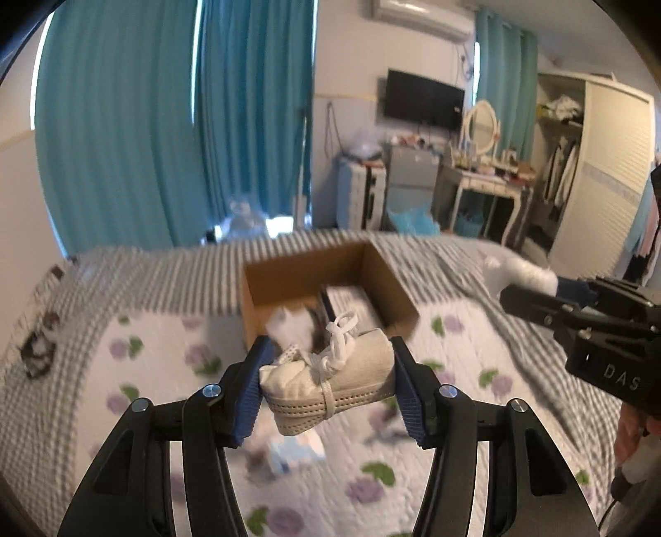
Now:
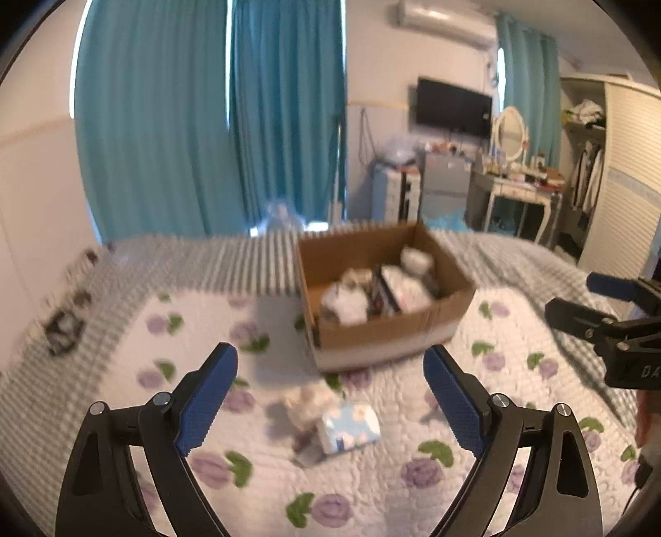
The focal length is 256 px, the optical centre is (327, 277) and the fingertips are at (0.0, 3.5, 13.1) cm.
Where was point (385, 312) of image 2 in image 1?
[329, 336]
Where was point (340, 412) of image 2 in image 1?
[284, 438]
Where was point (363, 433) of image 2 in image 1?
[308, 456]
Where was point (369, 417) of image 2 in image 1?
[312, 441]
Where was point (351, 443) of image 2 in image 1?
[296, 466]
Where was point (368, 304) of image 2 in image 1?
[314, 326]
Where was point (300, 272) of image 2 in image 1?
[247, 294]
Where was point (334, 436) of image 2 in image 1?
[279, 460]
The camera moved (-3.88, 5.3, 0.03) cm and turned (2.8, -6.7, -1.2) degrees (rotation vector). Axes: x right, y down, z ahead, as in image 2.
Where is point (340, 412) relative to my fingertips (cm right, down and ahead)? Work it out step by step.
In image 1: (284, 438)
Lens distortion: too large to triangulate
Depth by eye ≈ 24.4 cm
Right of the camera ≈ 1.3 cm
Down from the camera ≈ 14.3 cm
Offset = (right, down, depth) − fingertips = (1.3, 14.3, 24.4) − (0.0, 3.5, 13.1) = (1.3, 10.8, 11.3) cm
Would the fingertips close on that exact spot? no
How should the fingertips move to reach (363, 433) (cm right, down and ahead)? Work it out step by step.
In image 1: (308, 456)
Lens distortion: too large to triangulate
Depth by eye ≈ 23.3 cm
Right of the camera ≈ 3.8 cm
Down from the camera ≈ 16.6 cm
Offset = (right, down, depth) − fingertips = (3.8, 16.6, 23.3) − (0.0, 3.5, 13.1) = (3.8, 13.1, 10.2) cm
Would the fingertips close on that exact spot? no
